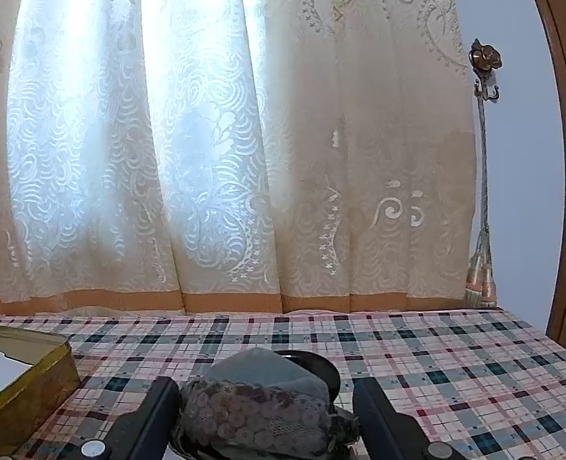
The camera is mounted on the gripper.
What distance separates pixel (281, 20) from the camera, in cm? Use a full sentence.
Along the camera's viewing axis, pixel (281, 20) is 41cm out.
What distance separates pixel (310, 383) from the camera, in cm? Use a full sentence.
Along the camera's viewing axis, pixel (310, 383) is 9cm out.
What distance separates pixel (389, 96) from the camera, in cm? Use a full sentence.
Along the camera's viewing axis, pixel (389, 96) is 42cm out.
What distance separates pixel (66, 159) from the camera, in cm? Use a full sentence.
Along the camera's viewing axis, pixel (66, 159) is 45cm out.
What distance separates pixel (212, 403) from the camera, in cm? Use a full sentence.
Along the camera's viewing axis, pixel (212, 403) is 8cm out.
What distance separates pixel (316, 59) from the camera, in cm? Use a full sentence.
Along the camera's viewing axis, pixel (316, 59) is 42cm out.
